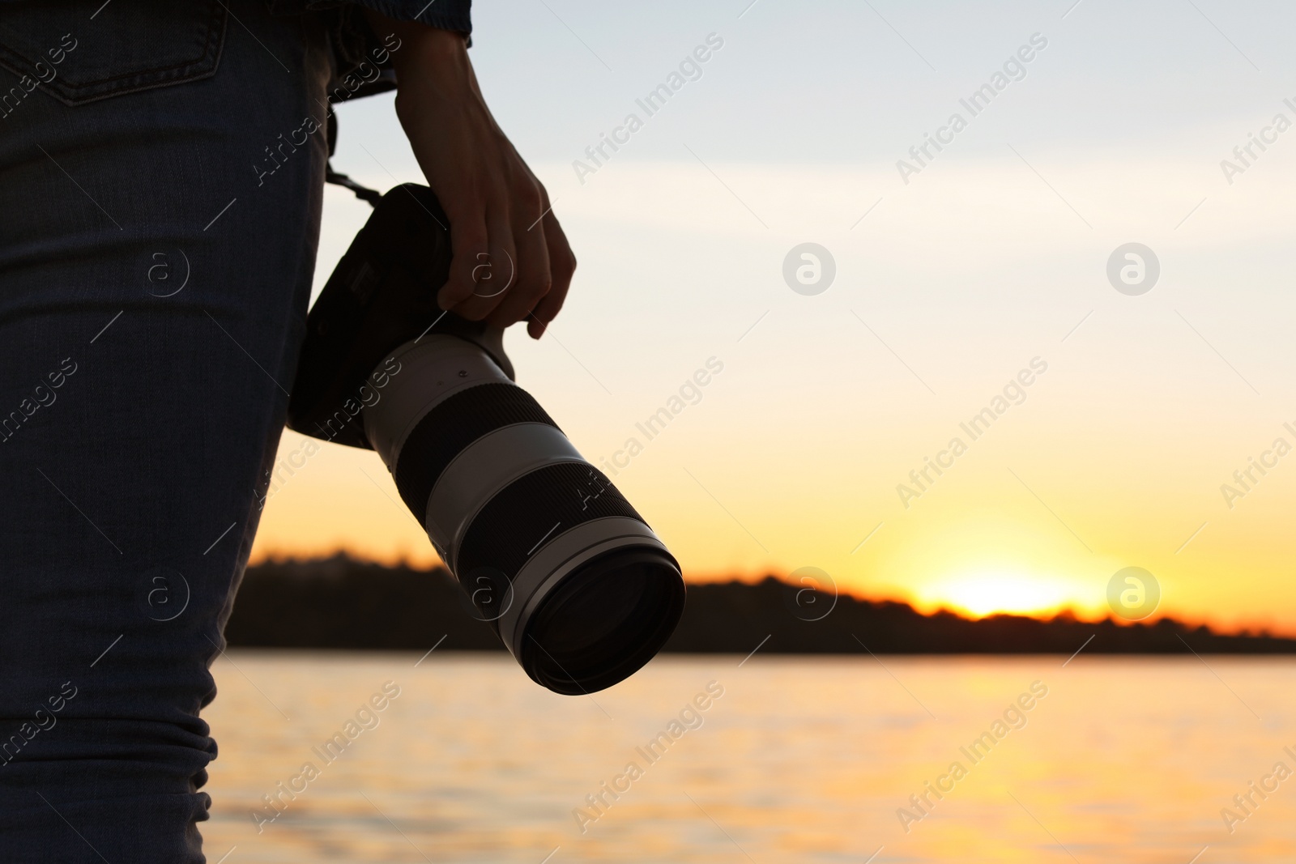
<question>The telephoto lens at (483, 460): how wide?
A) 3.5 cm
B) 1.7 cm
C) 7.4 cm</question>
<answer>C</answer>
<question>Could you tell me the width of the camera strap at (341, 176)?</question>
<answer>1.1 cm</answer>
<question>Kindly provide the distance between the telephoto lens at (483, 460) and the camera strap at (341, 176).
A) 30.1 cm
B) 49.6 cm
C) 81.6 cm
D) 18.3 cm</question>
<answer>D</answer>
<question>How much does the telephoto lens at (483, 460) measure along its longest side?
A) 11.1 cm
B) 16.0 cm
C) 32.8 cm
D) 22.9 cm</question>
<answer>D</answer>
